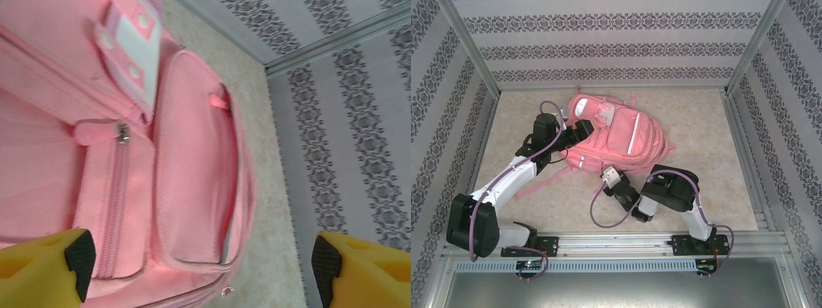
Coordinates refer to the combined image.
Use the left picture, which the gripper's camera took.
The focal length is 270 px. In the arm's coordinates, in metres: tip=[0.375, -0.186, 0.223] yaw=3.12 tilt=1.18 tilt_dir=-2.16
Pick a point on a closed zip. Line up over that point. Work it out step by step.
Closed zip: pixel (117, 205)
Spot straight below the gripper: (68, 252)
Offset right in the picture ≈ 0.028 m
Offset up in the picture ≈ 0.032 m
Picture right, in the arm's axes = (cos(yaw), sin(yaw)) = (cos(3.12), sin(3.12)) = (-1.000, 0.022)
Picture up, in the arm's axes = (-sin(yaw), cos(yaw)) = (-0.022, -1.000)
Move = offset right · picture right + offset up · picture up = 0.028 · (-1.000, 0.022) + 0.032 · (-0.022, -1.000) = (-0.029, -0.031) m
Goal = tip + move = (0.375, -0.186) + (-0.029, -0.031) = (0.346, -0.217) m
Length of the move = √((-0.029)² + (-0.031)²) = 0.042 m
Lined up already (within 0.02 m)? 0.042 ≥ 0.02, so no
